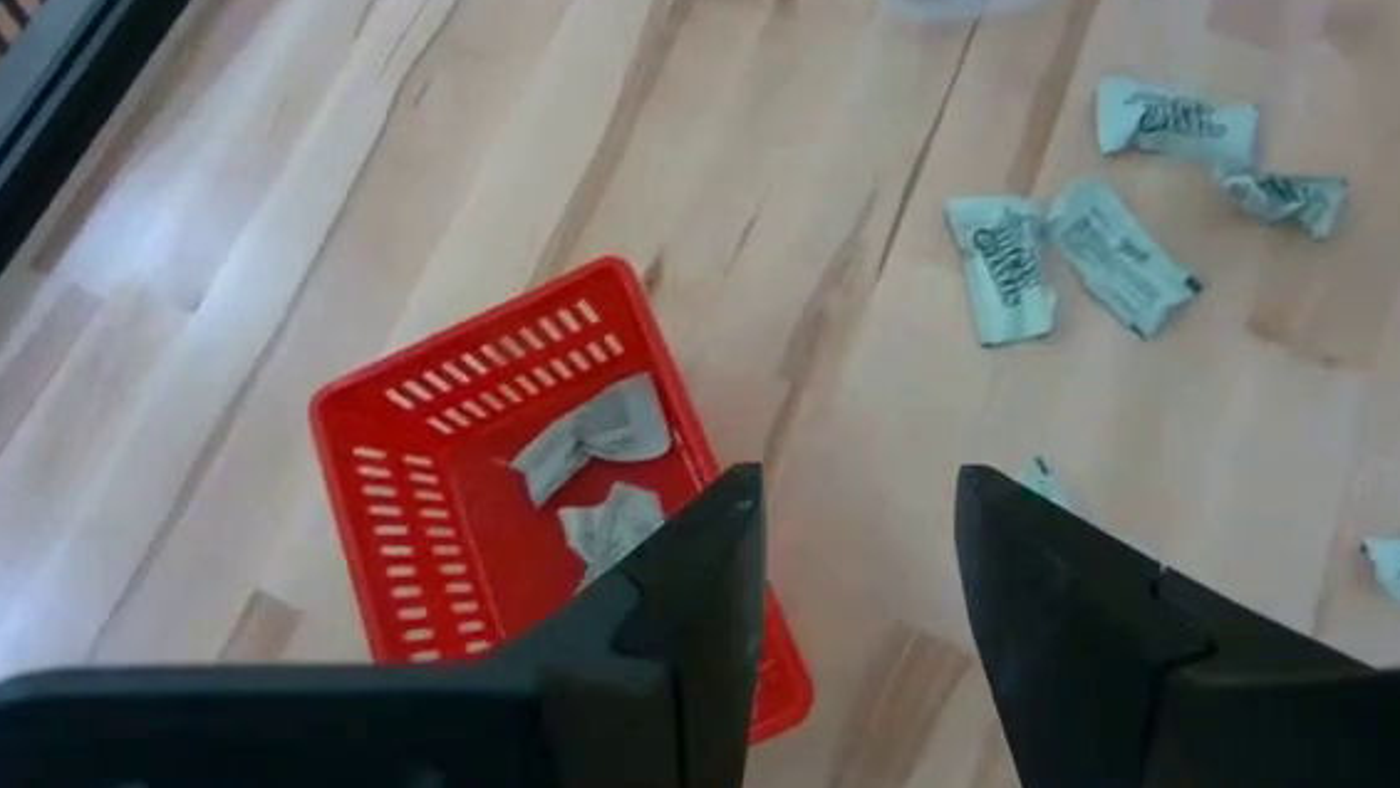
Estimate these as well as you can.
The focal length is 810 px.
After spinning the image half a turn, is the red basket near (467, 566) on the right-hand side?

yes

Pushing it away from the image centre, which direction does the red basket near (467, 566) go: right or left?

left

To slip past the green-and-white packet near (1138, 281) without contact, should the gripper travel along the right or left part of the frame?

left

